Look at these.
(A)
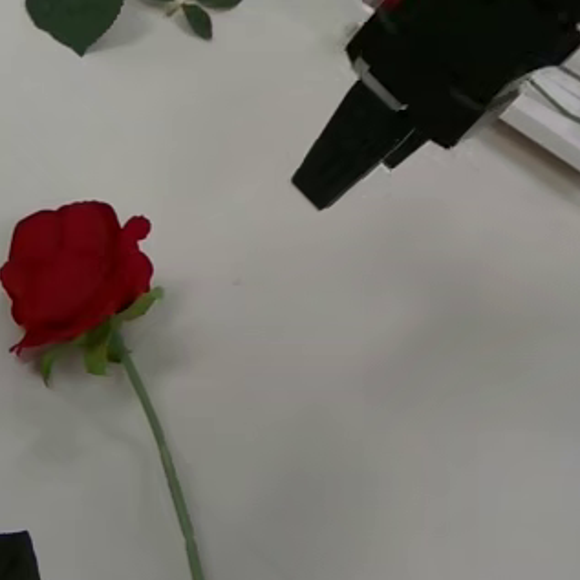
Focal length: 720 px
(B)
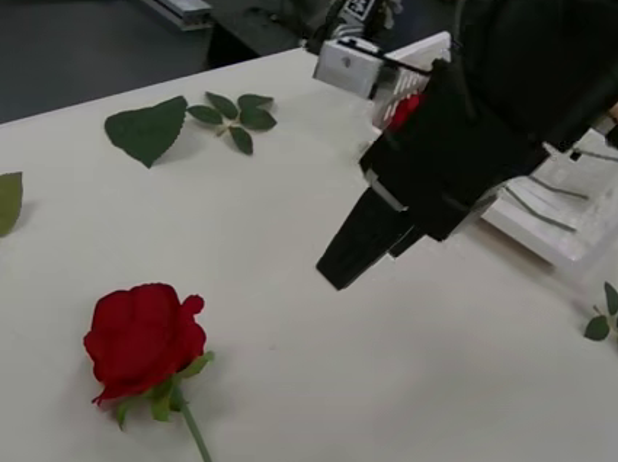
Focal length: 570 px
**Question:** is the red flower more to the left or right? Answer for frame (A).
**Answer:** left

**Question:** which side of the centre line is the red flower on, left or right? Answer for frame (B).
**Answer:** left

